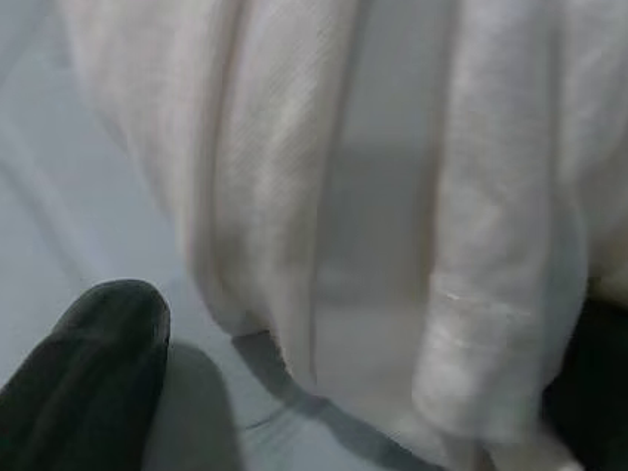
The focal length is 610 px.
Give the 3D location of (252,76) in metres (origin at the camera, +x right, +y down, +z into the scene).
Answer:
(-0.006, -0.017, 0.065)

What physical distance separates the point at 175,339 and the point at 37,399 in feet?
0.134

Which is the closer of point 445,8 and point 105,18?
point 445,8

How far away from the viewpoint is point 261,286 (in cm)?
7.8

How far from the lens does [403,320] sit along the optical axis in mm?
74

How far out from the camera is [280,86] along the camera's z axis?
2.51 inches

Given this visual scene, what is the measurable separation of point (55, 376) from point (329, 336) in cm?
3.3

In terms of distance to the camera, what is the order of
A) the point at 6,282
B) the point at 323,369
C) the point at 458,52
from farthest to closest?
the point at 6,282
the point at 323,369
the point at 458,52

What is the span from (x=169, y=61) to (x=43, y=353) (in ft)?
0.123

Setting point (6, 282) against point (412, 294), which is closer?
point (412, 294)

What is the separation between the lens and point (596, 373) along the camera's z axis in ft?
0.240

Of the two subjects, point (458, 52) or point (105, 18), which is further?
point (105, 18)

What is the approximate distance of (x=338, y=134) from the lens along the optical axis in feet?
0.209

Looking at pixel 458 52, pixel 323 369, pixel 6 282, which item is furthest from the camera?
pixel 6 282

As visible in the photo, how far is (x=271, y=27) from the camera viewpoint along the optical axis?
64 mm

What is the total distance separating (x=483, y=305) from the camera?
0.064 meters

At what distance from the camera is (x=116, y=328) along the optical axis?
0.247ft

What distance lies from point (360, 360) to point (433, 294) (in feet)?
0.054

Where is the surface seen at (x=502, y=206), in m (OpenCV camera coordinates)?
(0.019, -0.003, 0.062)

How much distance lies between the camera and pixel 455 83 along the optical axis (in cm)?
6.2

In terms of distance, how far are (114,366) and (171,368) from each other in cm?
2.9

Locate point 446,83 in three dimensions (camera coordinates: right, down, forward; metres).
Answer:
(0.014, -0.016, 0.063)
